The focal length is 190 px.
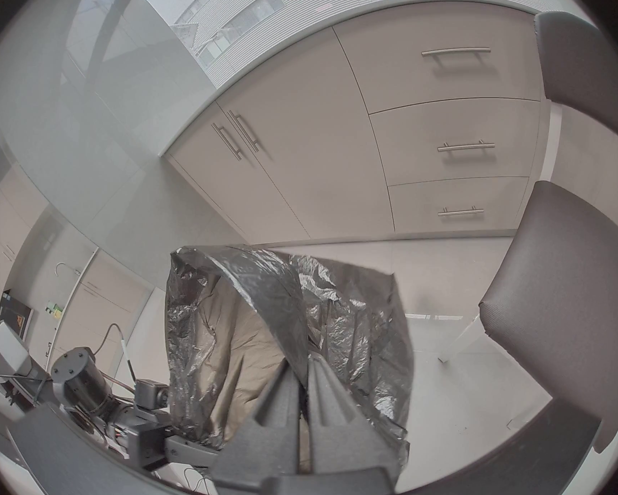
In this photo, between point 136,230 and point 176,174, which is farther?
point 176,174

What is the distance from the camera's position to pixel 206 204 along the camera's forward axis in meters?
0.84

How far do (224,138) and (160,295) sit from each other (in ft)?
5.76

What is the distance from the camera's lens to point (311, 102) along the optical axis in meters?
0.40

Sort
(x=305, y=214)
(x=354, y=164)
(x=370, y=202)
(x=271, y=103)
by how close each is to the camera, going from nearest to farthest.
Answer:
(x=271, y=103), (x=354, y=164), (x=370, y=202), (x=305, y=214)

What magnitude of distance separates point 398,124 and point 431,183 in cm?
20.2

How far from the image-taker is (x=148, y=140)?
566 mm

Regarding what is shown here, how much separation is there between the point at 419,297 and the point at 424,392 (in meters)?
0.32

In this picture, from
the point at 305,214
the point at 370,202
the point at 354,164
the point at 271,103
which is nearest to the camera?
the point at 271,103

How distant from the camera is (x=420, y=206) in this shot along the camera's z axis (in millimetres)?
553

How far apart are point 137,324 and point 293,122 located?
232.8 centimetres

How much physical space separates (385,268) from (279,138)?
622 millimetres

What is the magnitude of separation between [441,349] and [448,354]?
0.395 ft

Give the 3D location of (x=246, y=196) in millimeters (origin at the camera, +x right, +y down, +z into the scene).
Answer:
(-264, -218, 746)

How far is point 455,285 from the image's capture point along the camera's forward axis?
56.4 cm

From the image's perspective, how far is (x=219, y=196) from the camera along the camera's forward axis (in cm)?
79.0

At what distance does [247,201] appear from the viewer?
0.77 metres

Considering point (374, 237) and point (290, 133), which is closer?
point (290, 133)

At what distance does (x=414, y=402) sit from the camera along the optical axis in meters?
0.41

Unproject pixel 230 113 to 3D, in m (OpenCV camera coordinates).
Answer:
(-0.222, -0.388, 0.441)

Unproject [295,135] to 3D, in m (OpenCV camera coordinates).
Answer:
(-0.038, -0.321, 0.489)

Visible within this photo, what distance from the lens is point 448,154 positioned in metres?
0.39

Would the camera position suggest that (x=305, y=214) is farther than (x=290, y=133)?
Yes
